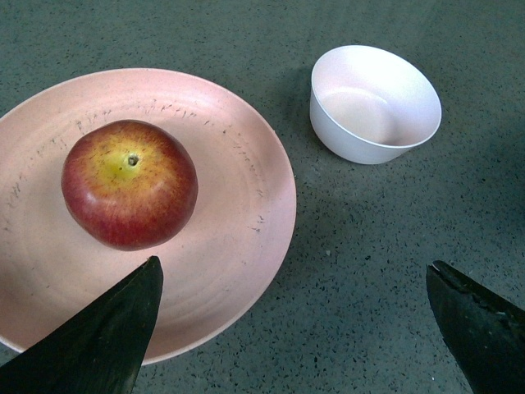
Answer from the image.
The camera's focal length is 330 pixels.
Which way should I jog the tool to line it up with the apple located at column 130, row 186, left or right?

It's left for the apple located at column 130, row 186.

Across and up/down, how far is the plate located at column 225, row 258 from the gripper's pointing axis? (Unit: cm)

To line the gripper up with the plate located at column 225, row 258 in its own frame, it should move 3.5 cm to the left and 8.3 cm down.

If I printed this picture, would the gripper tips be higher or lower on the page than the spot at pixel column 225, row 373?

The gripper tips are higher in the picture.

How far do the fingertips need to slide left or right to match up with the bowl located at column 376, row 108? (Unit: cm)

10.8 cm to the right to line up with the bowl located at column 376, row 108.

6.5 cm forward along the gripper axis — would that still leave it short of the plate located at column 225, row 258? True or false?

True.

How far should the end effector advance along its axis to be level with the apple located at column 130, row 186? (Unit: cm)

I'd say 7.7 cm.

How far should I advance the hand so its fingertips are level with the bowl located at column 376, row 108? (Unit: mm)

That'd be 259 mm.

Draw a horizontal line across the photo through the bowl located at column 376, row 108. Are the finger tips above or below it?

In the photo, the finger tips are below the bowl located at column 376, row 108.

